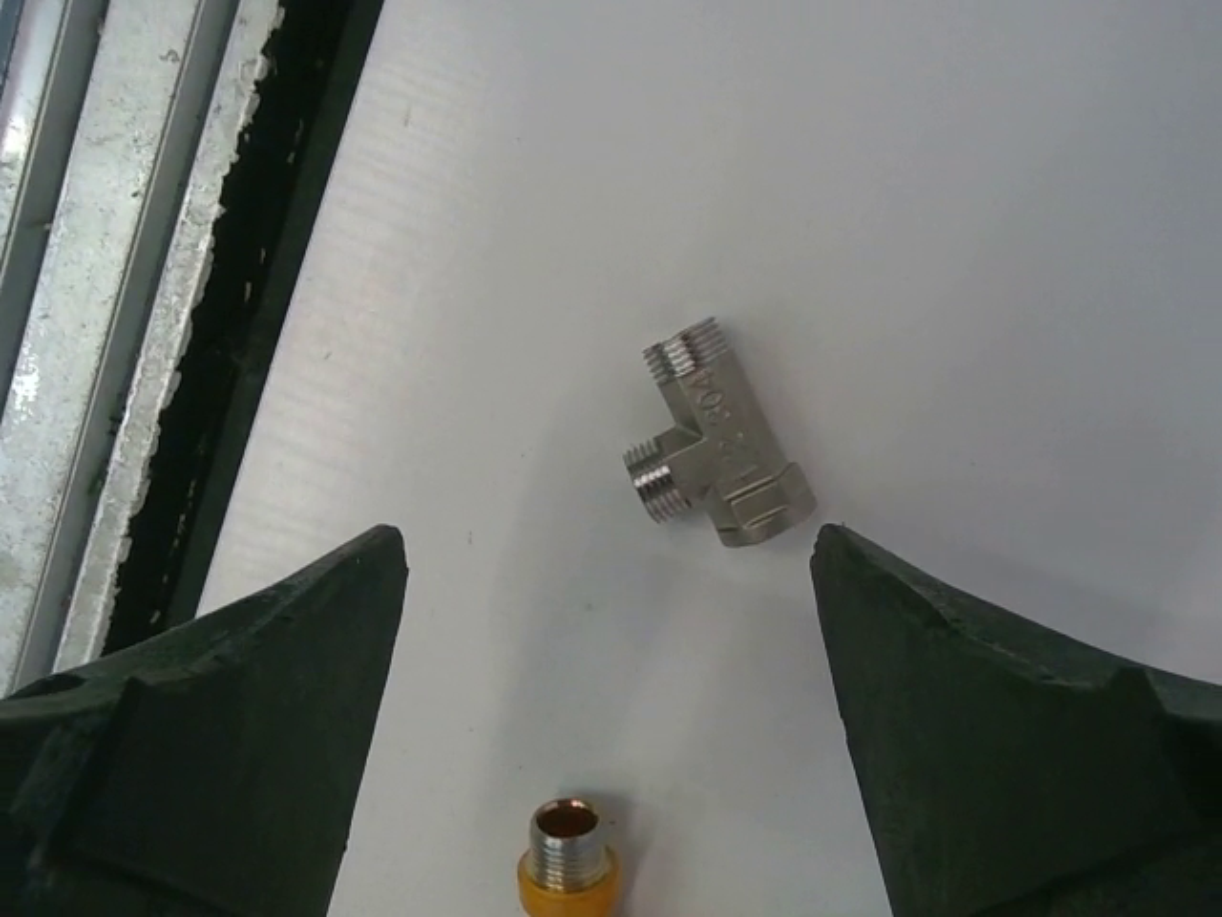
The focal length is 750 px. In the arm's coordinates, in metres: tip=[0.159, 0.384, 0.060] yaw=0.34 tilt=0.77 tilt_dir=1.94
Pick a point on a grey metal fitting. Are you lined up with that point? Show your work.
Grey metal fitting: pixel (718, 459)
Where the gripper would land if lowered straight down: (612, 497)
Offset right in the image ≈ 0.026 m
Offset up in the image ≈ 0.012 m
Image right, in the arm's axes = (cos(yaw), sin(yaw)) = (cos(0.34), sin(0.34)) = (0.943, 0.333)
Image up, in the arm's axes = (-sin(yaw), cos(yaw)) = (-0.333, 0.943)
Move = offset right × image right + offset up × image up = 0.026 × (0.943, 0.333) + 0.012 × (-0.333, 0.943) = (0.021, 0.020) m
Target = tip + move = (0.159, 0.384) + (0.021, 0.020) = (0.180, 0.404) m
Distance to move = √(0.021² + 0.020²) = 0.029 m
Lined up (within 0.02 m)? 0.029 ≥ 0.02, so no
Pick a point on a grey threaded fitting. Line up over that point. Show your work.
Grey threaded fitting: pixel (566, 854)
Where the gripper would land if lowered straight down: (612, 497)
Offset right in the image ≈ -0.011 m
Offset up in the image ≈ -0.091 m
Image right, in the arm's axes = (cos(yaw), sin(yaw)) = (cos(0.34), sin(0.34)) = (0.943, 0.333)
Image up, in the arm's axes = (-sin(yaw), cos(yaw)) = (-0.333, 0.943)
Move = offset right × image right + offset up × image up = -0.011 × (0.943, 0.333) + (-0.091) × (-0.333, 0.943) = (0.020, -0.089) m
Target = tip + move = (0.159, 0.384) + (0.020, -0.089) = (0.179, 0.295) m
Distance to move = √(0.020² + (-0.089)²) = 0.091 m
Lined up before the move (within 0.02 m)? 0.091 ≥ 0.02, so no
